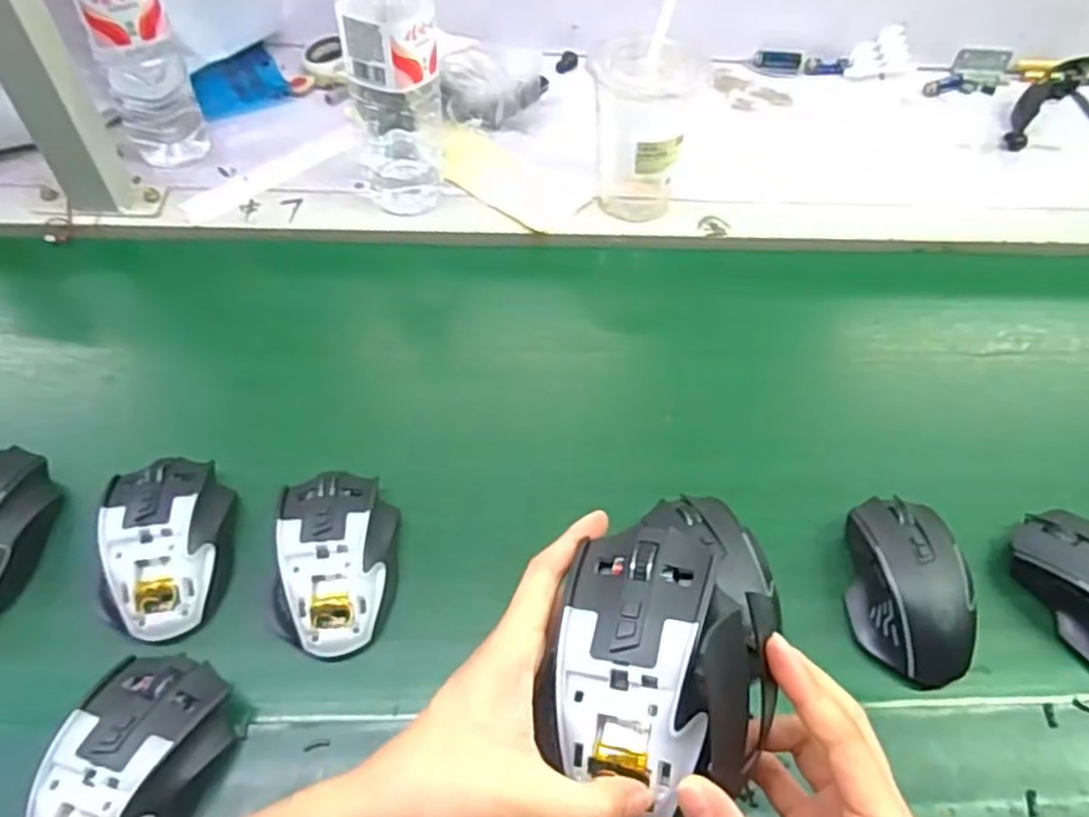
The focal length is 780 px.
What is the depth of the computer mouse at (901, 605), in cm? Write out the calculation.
Opposite edges: (911, 502), (911, 686)
True span ≈ 11.3 cm
Span in pixels = 686 − 502 = 184 px
Depth = focal length × true span / span in pixels = 780 × 11.3 / 184 = 47.9 cm
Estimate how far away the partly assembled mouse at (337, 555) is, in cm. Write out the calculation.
Opposite edges: (342, 472), (325, 661)
True span ≈ 11.4 cm
Span in pixels = √((342 − 325)² + (661 − 472)²) = 190 px
Depth = focal length × true span / span in pixels = 780 × 11.4 / 190 = 46.8 cm
